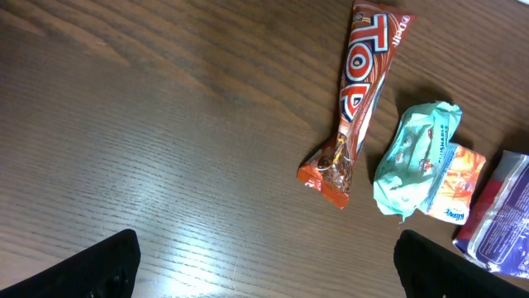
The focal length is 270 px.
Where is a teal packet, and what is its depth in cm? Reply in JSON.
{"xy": [412, 161], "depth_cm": 24.6}
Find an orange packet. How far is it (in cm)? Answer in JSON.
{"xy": [381, 24], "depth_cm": 21.5}
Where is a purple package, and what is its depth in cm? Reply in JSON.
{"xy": [491, 240], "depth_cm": 26.9}
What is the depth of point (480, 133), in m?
0.29
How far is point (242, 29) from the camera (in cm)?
22.4
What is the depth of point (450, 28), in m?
0.26
